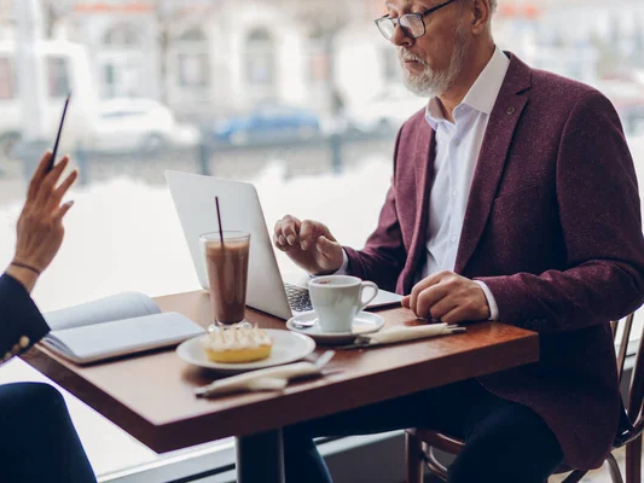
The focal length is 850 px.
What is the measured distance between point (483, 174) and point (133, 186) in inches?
33.2

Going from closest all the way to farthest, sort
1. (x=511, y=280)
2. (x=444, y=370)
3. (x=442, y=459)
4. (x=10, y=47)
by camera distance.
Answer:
(x=444, y=370)
(x=511, y=280)
(x=10, y=47)
(x=442, y=459)

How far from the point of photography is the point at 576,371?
150 centimetres

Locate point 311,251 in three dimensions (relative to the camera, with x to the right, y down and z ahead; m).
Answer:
(-0.02, 0.02, 1.64)

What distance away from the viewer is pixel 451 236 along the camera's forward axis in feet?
5.55

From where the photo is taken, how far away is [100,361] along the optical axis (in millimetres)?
1171

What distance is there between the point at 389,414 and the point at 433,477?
81 centimetres

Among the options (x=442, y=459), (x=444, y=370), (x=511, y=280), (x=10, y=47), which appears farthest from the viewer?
(x=442, y=459)

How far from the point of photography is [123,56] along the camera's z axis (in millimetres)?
1877

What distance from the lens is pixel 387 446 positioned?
7.47 feet

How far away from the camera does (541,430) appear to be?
142 cm

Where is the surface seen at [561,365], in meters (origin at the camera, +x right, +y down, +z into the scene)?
(0.42, 0.22, 1.51)

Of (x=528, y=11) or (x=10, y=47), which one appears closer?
(x=10, y=47)

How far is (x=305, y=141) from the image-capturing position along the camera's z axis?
7.31 ft

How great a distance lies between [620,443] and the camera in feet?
5.35

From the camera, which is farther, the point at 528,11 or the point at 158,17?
the point at 528,11

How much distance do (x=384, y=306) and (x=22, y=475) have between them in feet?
2.05

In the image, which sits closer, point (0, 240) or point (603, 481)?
point (0, 240)

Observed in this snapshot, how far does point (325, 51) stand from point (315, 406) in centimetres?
131

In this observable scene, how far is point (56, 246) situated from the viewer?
1.23m

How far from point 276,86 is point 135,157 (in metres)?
0.39

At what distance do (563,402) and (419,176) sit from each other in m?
0.57

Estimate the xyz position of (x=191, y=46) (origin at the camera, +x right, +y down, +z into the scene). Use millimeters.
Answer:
(-299, -447, 1957)
